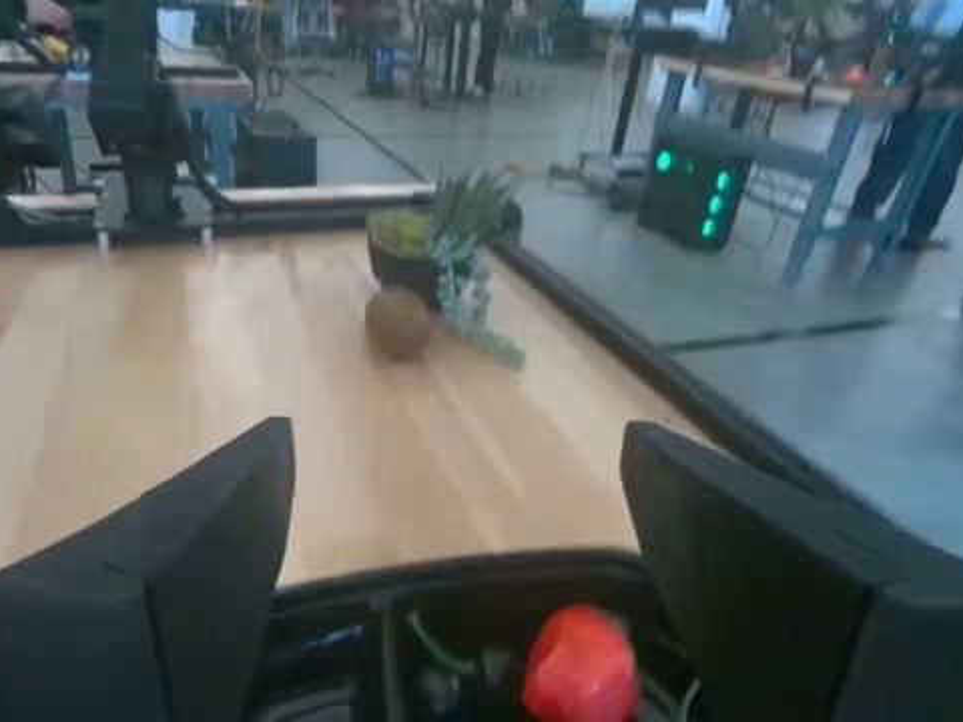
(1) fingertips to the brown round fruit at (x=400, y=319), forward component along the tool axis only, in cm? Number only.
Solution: 38.5
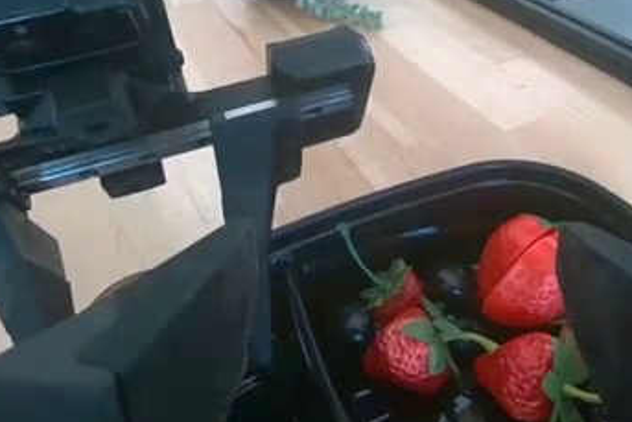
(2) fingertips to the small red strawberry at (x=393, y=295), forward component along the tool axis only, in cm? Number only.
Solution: 11.9
